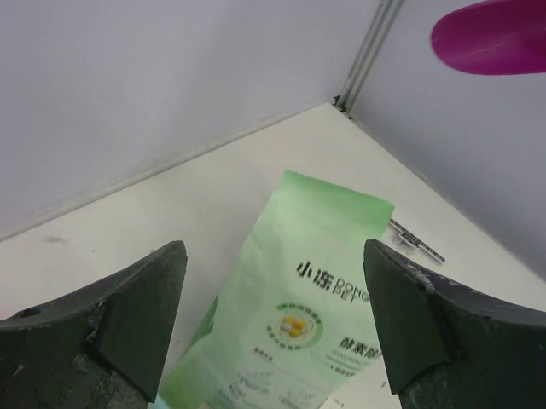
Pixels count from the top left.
What is the depth separation between pixel <486, 355> and pixel <337, 375>, the farther of the two? [cm] No need to be exact.
Roughly 23 centimetres.

What is the depth separation between pixel <502, 366> and pixel <313, 326>, the farther of the two? [cm] No need to be exact.
Roughly 22 centimetres.

What is the depth separation between pixel <311, 278> and pixel <234, 146>, the farther of the two? [cm] No need to be exact.
Roughly 40 centimetres.

What is the true 3D distance from pixel <311, 278> to pixel <337, 375>? [cm] No need to be exact.
Roughly 9 centimetres.

Camera-to-pixel <270, 98> range? [cm] No need to be exact.
Roughly 66 centimetres.

I'm wondering how far pixel <486, 355> is from pixel <270, 98>. [cm] No need to be exact.
Roughly 65 centimetres.

